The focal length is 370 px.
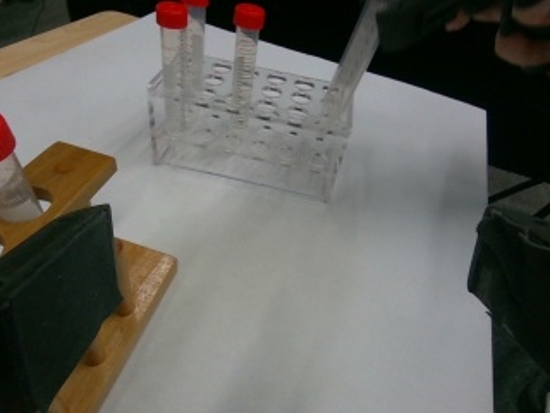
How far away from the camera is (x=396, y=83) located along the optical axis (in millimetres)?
513

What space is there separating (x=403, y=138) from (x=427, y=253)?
16.3 centimetres

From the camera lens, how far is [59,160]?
183 millimetres

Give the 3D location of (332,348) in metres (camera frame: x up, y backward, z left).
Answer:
(-0.086, -0.227, -0.035)

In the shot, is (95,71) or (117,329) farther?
(95,71)

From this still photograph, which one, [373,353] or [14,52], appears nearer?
[373,353]

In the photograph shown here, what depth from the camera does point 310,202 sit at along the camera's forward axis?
0.32 m

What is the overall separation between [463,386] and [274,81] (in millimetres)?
257

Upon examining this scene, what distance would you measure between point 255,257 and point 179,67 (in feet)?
0.49

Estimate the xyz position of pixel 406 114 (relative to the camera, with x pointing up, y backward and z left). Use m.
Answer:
(0.110, -0.455, -0.157)

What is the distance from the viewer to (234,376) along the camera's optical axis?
0.21 m

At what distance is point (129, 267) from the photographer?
0.745 feet

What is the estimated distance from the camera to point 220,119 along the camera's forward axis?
0.930 ft

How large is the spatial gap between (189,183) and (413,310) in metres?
0.20

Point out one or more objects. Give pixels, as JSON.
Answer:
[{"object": "clear rack", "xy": [255, 150]}]

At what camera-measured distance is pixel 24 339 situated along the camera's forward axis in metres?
0.06

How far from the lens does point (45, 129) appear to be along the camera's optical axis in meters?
0.33

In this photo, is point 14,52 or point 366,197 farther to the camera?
point 14,52
